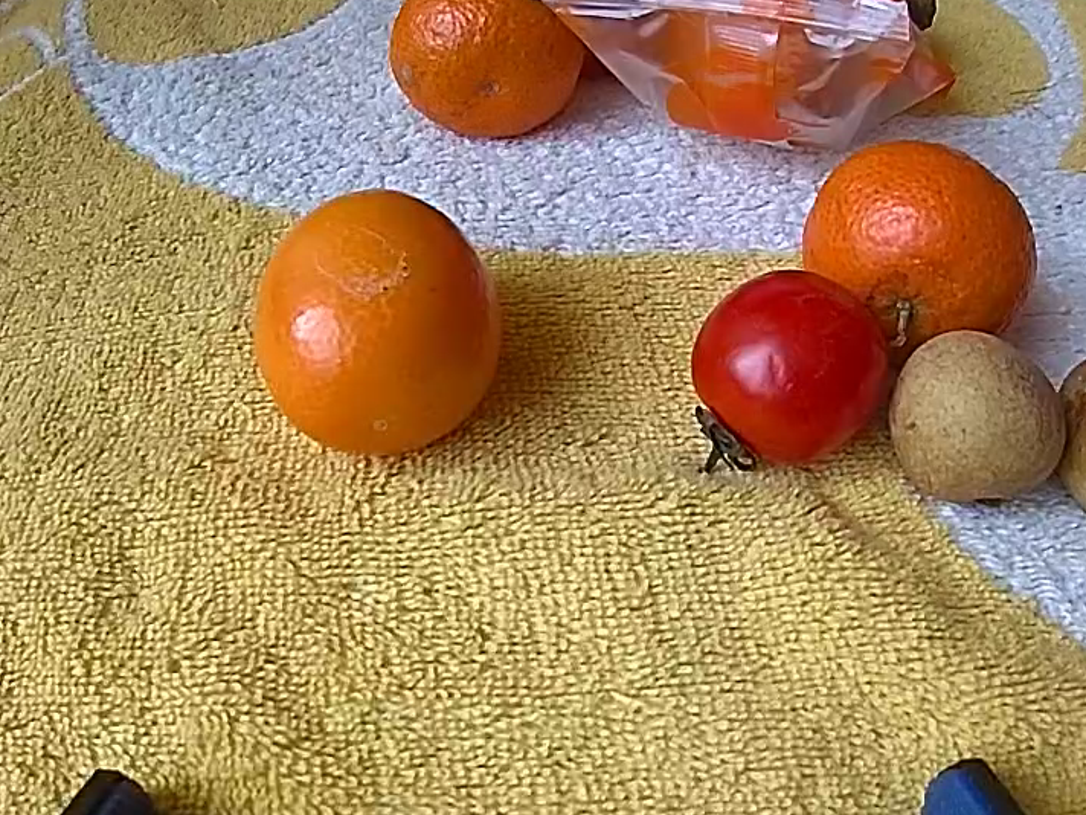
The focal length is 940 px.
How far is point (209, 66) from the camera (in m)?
0.215
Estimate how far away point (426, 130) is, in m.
0.196
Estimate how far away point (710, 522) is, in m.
0.130
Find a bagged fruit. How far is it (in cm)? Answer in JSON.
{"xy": [745, 20], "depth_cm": 14.7}
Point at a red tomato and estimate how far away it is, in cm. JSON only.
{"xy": [787, 365], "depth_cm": 12.7}
